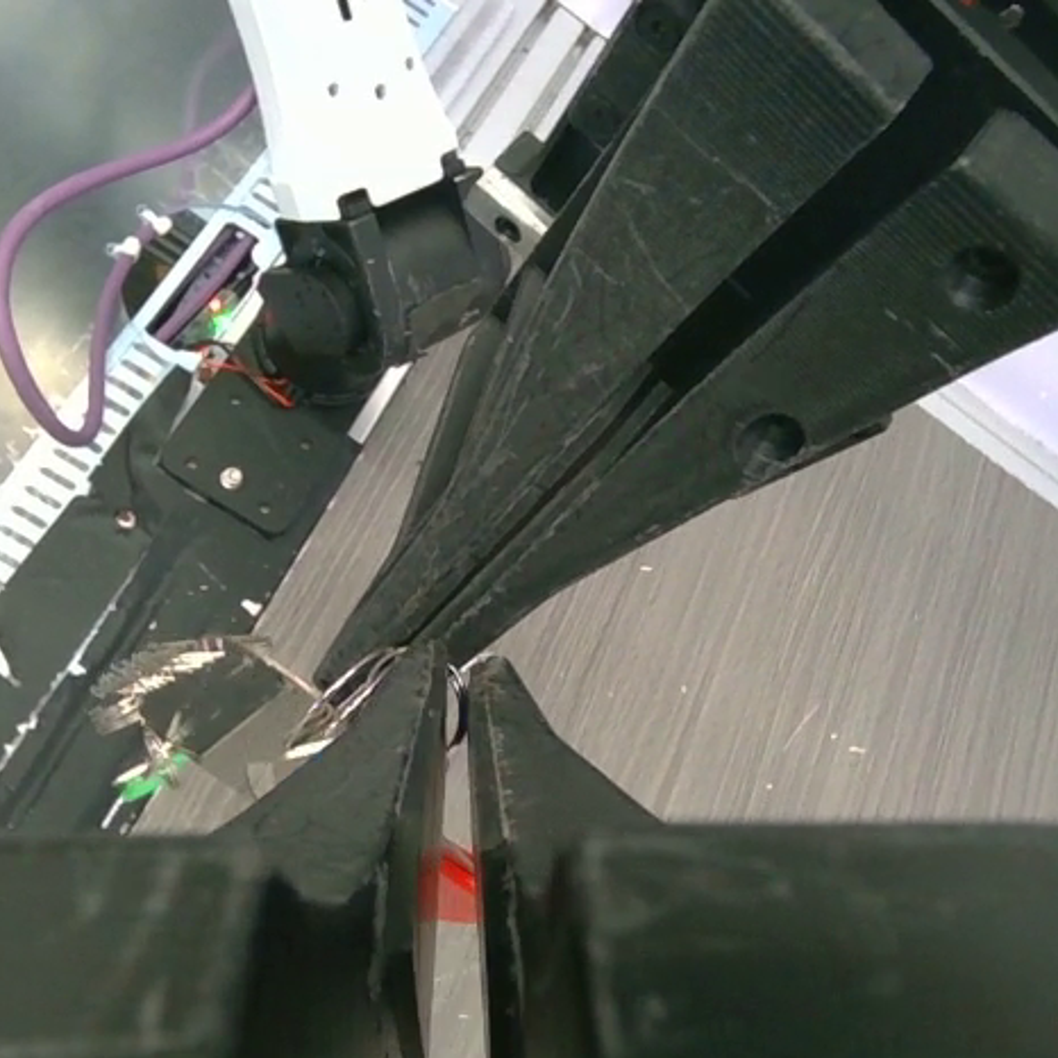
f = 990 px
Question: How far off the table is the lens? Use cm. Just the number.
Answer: 46.1

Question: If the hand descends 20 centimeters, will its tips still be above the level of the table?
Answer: Yes

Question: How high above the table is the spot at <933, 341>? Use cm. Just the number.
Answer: 38.5

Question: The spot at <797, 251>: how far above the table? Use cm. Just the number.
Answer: 37.7

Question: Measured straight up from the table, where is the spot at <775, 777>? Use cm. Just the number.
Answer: 0.0

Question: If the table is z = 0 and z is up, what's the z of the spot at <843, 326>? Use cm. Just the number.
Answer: 37.9

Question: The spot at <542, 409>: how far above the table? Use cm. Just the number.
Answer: 34.8

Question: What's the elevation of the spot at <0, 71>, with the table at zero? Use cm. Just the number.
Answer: 0.0

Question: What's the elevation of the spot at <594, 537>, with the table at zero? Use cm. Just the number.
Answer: 34.2

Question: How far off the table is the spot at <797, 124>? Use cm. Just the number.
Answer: 39.1

